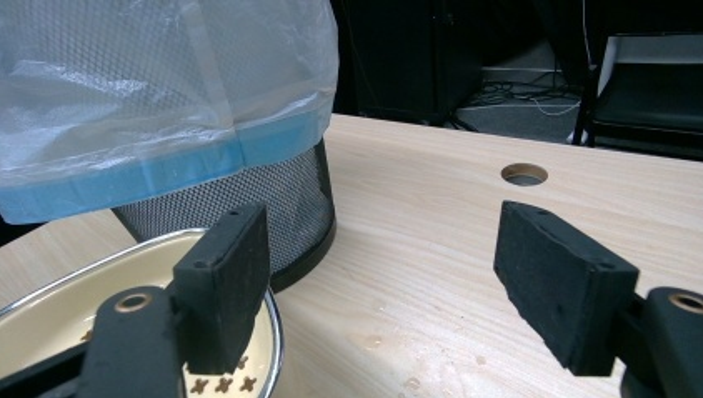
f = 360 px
[request] Out of point column 40, row 358 and point column 500, row 29, which is closer in?
[reply] point column 40, row 358
[request] Depth-wise, which is further back, point column 205, row 155 or point column 134, row 65?
[reply] point column 205, row 155
[request] What's the camera depth reading for point column 443, row 40, in cm? Just the number.
[reply] 163.7
[request] More than 61 cm between the camera and point column 492, row 223? Reply YES or NO.
[reply] NO.
